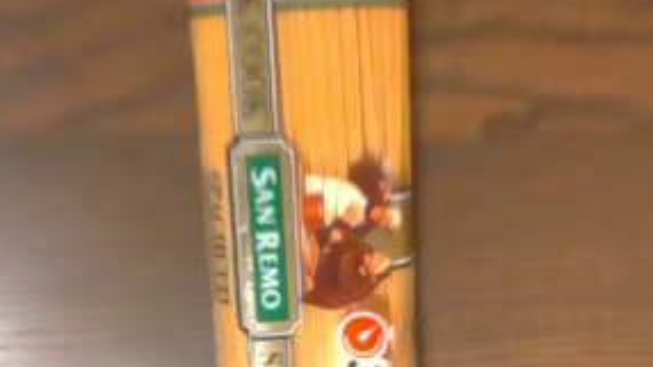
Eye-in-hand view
Distance to point (567, 347) exceeds distance to point (117, 3) by how much, in cm? Number only.
Answer: 4.6
What's the depth of point (19, 245) in this frame, in cm? Number only.
Answer: 30.4
Say the depth of point (199, 235). Measure in cm. Number only.
Answer: 31.4
Give me the direct distance from point (567, 347) to point (199, 235). Measure in cm. Number only.
Answer: 17.7
How far are point (19, 245) and point (190, 46) from each other, in cm? Number only.
Answer: 10.9
depth from camera for point (190, 46)
Measure in cm. Number only.
Answer: 30.4
What's the distance to point (133, 354) from the camera position, in cm? Number only.
Answer: 31.6
depth from camera for point (476, 28)
Measure in cm. Number only.
Answer: 31.9
